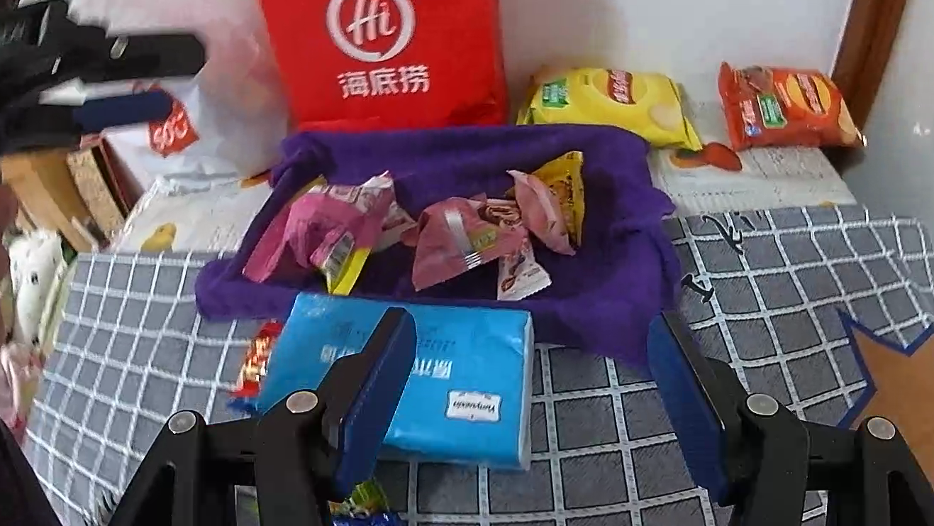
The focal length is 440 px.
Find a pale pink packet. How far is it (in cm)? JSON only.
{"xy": [541, 209], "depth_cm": 30.3}
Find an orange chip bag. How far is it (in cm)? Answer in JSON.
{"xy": [773, 106], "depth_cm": 44.2}
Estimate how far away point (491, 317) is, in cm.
23.9
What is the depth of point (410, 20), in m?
0.357
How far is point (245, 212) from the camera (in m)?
0.396
